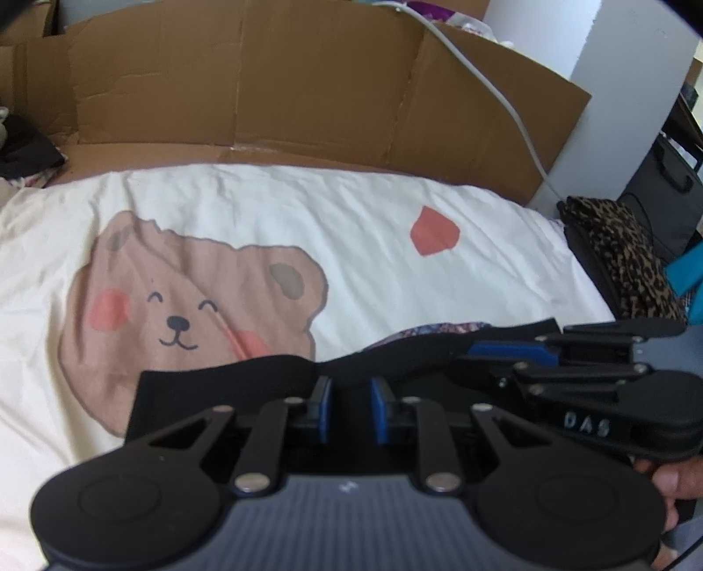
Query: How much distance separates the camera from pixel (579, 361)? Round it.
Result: 15 cm.
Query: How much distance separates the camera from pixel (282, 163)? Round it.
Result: 35 cm.
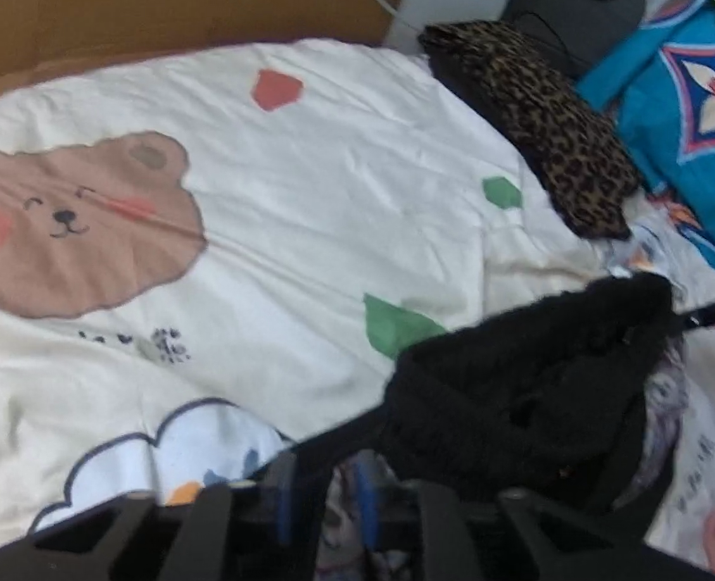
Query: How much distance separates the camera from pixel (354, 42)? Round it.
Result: 56 cm.
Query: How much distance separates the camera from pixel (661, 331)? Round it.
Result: 31 cm.
